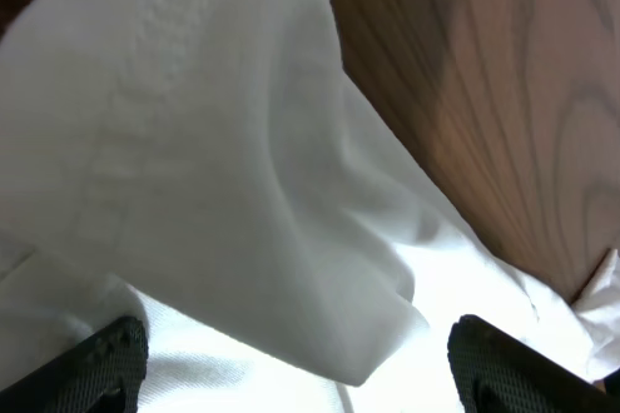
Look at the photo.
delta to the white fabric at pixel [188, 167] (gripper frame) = left 2 centimeters; up 4 centimeters; forward 1 centimeter
